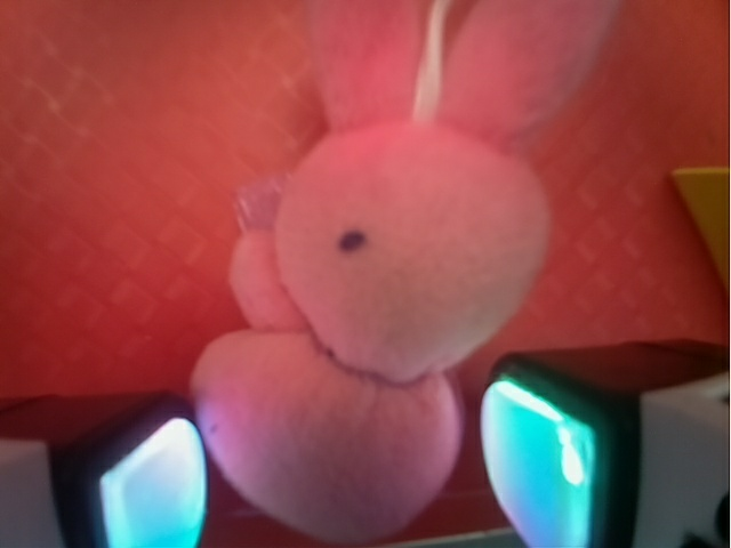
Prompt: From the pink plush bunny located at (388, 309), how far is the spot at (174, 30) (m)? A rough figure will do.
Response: approximately 0.07m

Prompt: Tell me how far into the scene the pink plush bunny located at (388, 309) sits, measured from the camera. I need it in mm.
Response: approximately 43mm

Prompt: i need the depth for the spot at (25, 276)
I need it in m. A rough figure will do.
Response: approximately 0.07m

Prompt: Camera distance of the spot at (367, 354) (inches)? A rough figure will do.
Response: approximately 2in

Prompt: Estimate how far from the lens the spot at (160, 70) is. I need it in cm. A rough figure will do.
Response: approximately 7cm

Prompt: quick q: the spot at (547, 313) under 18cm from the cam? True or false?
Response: true

